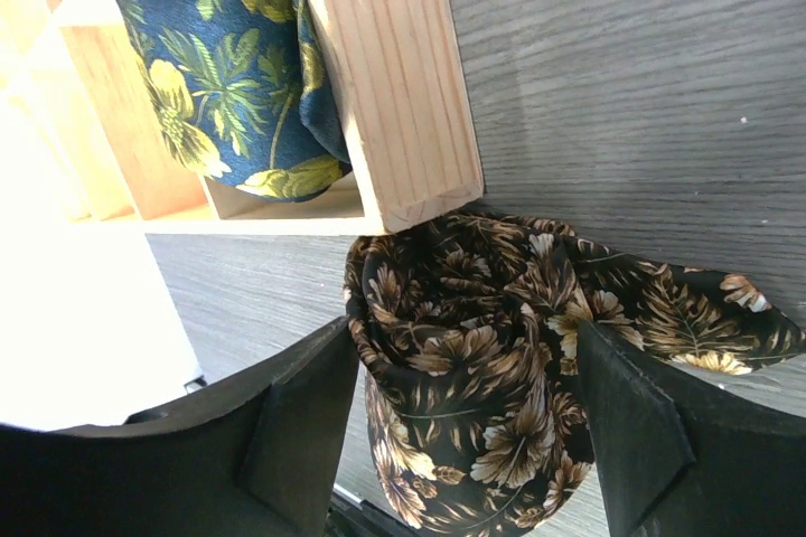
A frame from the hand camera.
**In this image, how far are the gripper's fingertips from the fabric seen at column 472, row 290? A rough figure will do.**
around 2 cm

